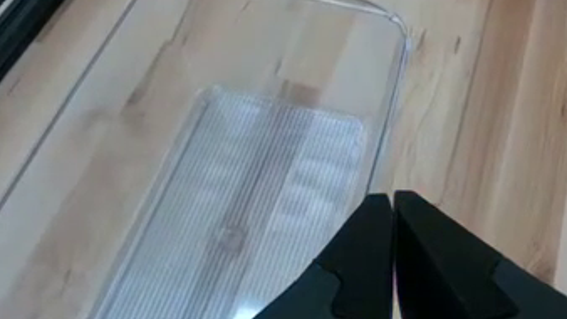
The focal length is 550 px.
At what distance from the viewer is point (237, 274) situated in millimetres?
334

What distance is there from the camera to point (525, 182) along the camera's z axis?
0.340 meters

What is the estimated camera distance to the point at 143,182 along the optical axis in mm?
367

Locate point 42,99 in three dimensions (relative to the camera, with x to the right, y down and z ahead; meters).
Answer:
(-0.171, -0.043, 0.406)

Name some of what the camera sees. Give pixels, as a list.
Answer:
- clear plastic basket (161, 177)

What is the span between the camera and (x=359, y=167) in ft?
1.170

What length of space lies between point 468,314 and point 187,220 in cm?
30.3

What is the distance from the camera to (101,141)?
38.5 cm

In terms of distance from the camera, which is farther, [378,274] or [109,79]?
[109,79]

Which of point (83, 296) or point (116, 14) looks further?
point (116, 14)

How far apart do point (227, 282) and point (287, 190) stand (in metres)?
0.067

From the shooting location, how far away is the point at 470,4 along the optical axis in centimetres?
41.0

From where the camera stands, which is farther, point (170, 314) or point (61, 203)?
point (61, 203)

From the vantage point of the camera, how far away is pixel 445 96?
37.4 cm

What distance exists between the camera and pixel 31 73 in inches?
16.44

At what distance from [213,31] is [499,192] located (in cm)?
24.0

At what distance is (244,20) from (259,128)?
0.098 meters

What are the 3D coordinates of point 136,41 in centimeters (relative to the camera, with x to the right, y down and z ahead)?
(-11.1, -9.1, 42.2)
